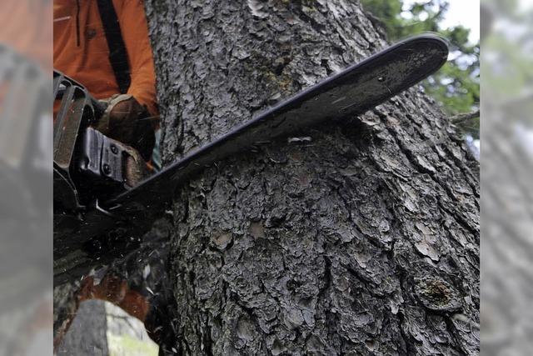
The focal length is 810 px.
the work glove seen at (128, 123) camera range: 1.53 m
